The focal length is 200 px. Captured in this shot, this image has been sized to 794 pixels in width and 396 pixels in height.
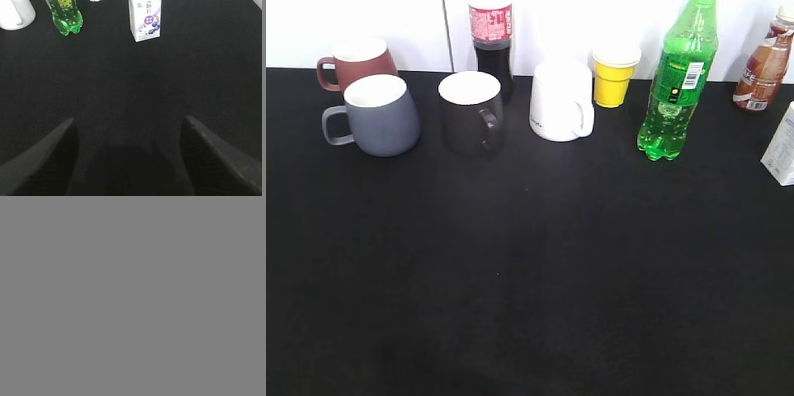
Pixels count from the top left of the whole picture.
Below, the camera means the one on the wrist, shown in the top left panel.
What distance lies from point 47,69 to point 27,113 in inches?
3.55

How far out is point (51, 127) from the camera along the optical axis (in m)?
0.286

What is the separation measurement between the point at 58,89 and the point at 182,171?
0.223 metres

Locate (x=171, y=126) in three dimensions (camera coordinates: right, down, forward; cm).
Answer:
(5.5, 5.0, 27.9)

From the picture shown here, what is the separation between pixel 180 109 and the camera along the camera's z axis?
0.295 meters

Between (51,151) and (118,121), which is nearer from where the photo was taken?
(51,151)

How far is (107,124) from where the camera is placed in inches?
11.27

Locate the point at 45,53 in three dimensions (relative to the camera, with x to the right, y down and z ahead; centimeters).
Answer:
(-16.3, -7.0, 38.3)

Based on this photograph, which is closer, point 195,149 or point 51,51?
point 195,149

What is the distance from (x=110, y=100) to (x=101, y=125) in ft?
0.146

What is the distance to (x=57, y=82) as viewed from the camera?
33.7 cm

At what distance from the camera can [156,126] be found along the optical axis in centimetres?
28.1

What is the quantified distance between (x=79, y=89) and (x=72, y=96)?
0.016 m

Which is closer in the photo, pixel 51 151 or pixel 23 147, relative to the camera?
pixel 51 151

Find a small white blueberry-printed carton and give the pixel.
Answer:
(145, 19)

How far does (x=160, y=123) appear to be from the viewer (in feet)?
0.929

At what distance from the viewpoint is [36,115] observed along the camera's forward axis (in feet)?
0.987

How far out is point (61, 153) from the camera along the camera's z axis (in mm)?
94
